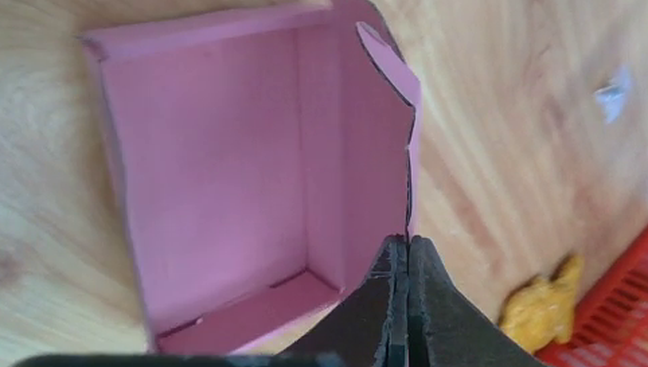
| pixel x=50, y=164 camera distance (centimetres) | 20.0 |
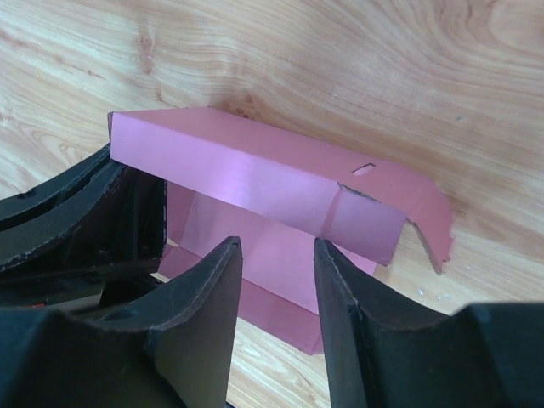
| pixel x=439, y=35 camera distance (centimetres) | 17.0 |
